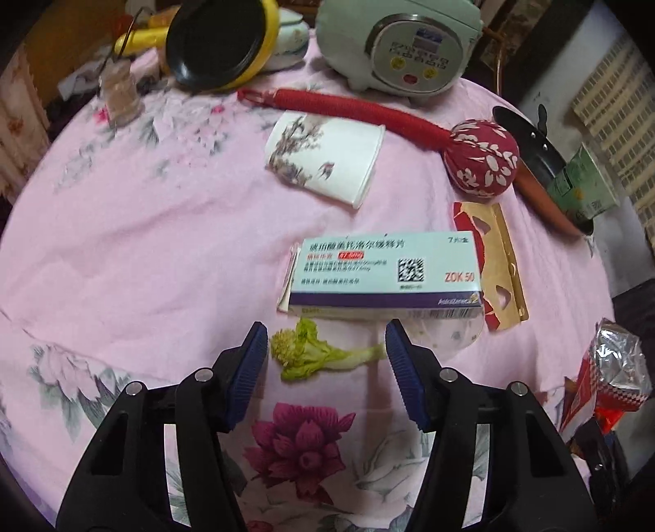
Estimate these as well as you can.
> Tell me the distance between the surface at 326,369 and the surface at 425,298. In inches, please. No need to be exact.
I'd say 3 inches.
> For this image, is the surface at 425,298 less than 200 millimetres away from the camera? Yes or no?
Yes
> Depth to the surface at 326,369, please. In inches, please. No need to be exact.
Approximately 5 inches.
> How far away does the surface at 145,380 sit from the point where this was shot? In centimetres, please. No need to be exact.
11 centimetres or so.
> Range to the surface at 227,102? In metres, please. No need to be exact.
0.21 metres or so.
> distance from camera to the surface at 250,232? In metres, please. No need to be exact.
Maybe 0.16 metres.
